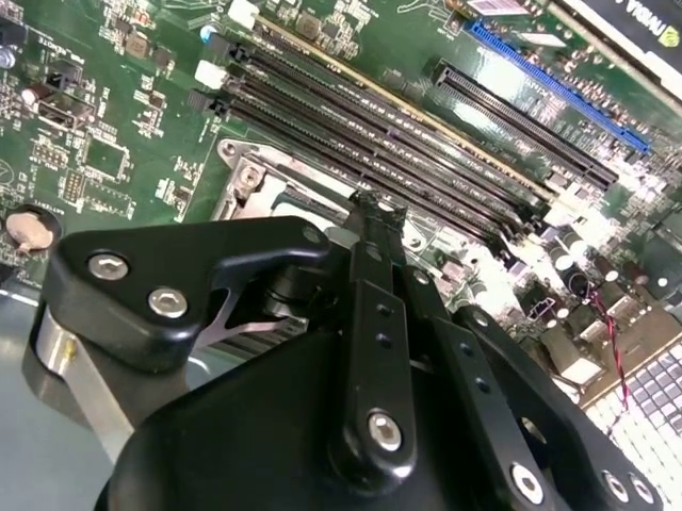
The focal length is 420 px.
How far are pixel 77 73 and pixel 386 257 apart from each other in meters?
0.139

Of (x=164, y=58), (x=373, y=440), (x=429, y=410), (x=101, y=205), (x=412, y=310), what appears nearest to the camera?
(x=373, y=440)

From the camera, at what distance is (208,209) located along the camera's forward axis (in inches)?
7.55

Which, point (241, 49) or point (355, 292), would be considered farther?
point (241, 49)

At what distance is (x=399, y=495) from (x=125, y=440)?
42 mm

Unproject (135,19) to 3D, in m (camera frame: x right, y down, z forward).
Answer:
(-0.073, -0.084, 0.150)

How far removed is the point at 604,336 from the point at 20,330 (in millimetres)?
288

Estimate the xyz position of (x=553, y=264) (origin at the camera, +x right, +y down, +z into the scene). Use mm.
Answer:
(103, 5, 202)

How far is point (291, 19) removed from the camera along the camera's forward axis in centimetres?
15.0

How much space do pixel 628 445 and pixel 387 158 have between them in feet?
0.551

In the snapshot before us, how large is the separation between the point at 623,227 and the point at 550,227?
0.051 meters

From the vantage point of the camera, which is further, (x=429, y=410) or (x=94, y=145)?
(x=94, y=145)

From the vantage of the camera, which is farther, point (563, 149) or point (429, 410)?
point (563, 149)

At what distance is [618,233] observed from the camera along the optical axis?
199 mm

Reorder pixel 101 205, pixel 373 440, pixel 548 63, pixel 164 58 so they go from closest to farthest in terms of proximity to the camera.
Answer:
1. pixel 373 440
2. pixel 548 63
3. pixel 164 58
4. pixel 101 205

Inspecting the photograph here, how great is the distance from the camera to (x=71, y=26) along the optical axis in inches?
5.96

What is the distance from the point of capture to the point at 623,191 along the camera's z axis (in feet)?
0.616

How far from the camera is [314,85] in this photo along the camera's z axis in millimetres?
158

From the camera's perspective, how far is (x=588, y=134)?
0.570 feet

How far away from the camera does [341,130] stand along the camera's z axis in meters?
0.169

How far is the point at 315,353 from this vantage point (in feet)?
0.267

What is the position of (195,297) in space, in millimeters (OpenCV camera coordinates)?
(-26, 8, 76)

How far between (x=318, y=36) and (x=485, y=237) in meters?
0.112
